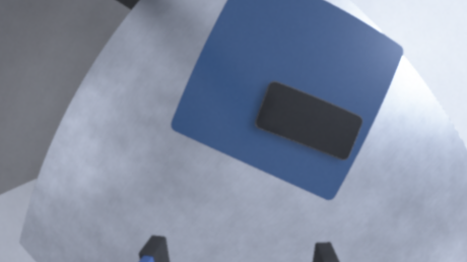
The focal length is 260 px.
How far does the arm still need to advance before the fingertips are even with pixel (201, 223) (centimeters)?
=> About 25.2 cm, forward only.
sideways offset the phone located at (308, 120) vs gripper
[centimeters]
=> It's 8.1 cm to the right.
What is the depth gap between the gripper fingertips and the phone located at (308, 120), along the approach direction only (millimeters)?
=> Looks like 244 mm.
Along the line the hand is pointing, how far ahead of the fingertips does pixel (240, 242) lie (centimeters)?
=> Roughly 25.2 cm ahead of the tips.
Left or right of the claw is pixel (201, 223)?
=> I'm going with left.
